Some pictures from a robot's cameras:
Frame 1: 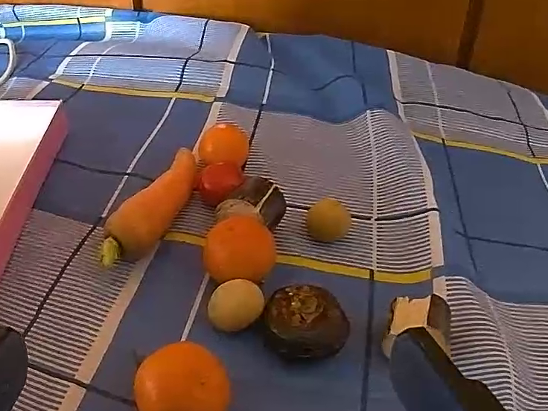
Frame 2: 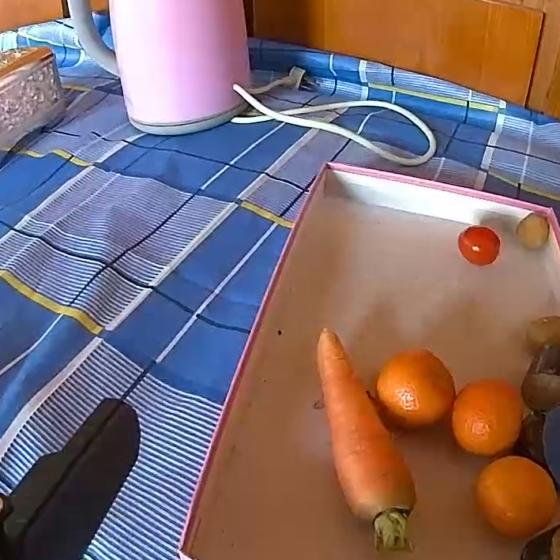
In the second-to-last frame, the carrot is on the left.
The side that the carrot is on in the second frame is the right.
